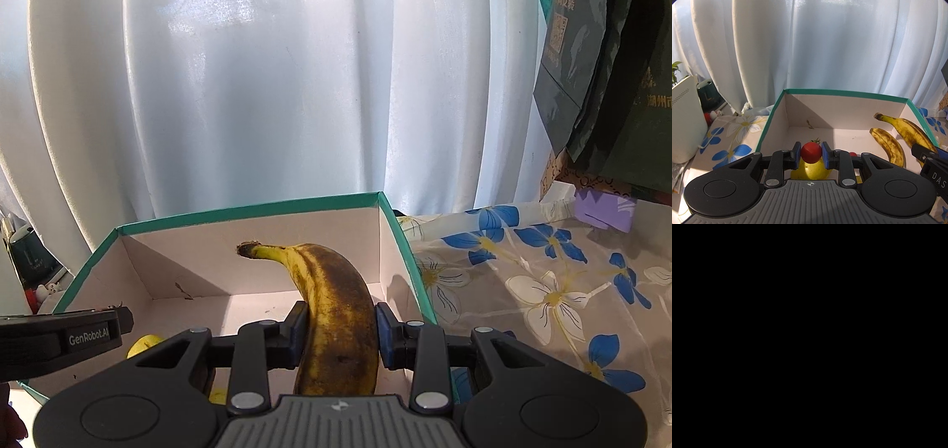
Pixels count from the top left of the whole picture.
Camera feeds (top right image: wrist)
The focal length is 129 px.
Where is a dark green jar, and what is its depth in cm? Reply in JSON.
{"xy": [708, 96], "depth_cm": 35.1}
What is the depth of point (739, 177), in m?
0.058
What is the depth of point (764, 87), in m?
0.380
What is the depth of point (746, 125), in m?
0.318
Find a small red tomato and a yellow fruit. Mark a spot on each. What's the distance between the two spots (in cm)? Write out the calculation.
Small red tomato: pixel (811, 153), depth ~ 12.9 cm
Yellow fruit: pixel (812, 171), depth ~ 17.8 cm
Offset across the image ~ 4.4 cm
Depth offset = 17.8 - 12.9 = 4.9 cm
Straight-line distance = sqrt(offset across the image**2 + depth offset**2) = sqrt(4.4**2 + 4.9**2) = 6.6 cm
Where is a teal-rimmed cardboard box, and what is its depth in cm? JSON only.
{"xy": [844, 92], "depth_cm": 24.8}
